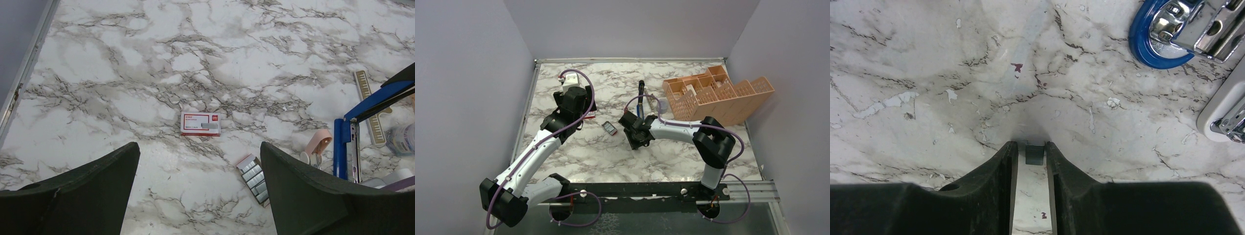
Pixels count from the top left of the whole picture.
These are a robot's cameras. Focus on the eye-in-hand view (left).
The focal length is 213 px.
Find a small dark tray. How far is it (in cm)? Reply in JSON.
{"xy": [255, 176], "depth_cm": 35.6}
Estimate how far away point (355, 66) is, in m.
0.429
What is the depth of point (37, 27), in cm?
40.6
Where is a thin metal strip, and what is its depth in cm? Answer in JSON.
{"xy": [377, 130], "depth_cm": 39.1}
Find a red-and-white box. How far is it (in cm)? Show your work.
Pixel: (201, 123)
Edge pixels: (181, 123), (220, 124)
Apparent span = sqrt((220 - 181)^2 + (124 - 123)^2) = 39 px
True span: about 6.6 cm
Depth = focal length * true span / apparent span = 213 * 6.6 / 39 = 36.0 cm
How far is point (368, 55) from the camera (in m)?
0.438
